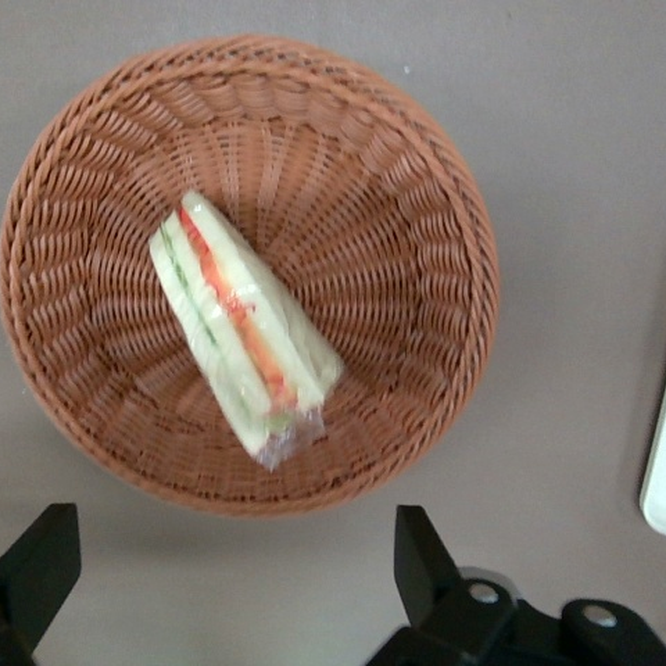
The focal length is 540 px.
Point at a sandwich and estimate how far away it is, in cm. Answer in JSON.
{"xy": [243, 326], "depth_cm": 27.2}
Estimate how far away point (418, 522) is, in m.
0.132
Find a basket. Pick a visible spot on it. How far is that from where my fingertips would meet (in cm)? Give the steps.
Where the fingertips would meet: at (241, 512), depth: about 16.3 cm
Basket: at (416, 181), depth: about 29.9 cm
Ahead = object depth - fingertip depth = 29.9 - 16.3 = 13.6 cm
Right of the fingertips: about 8.8 cm
Down from the fingertips: about -14.1 cm
Straight-line distance = sqrt(ahead^2 + right^2 + down^2) = sqrt(13.6^2 + 8.8^2 + (-14.1)^2) = 21.5 cm
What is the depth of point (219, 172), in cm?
32.3
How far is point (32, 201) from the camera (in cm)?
29.4
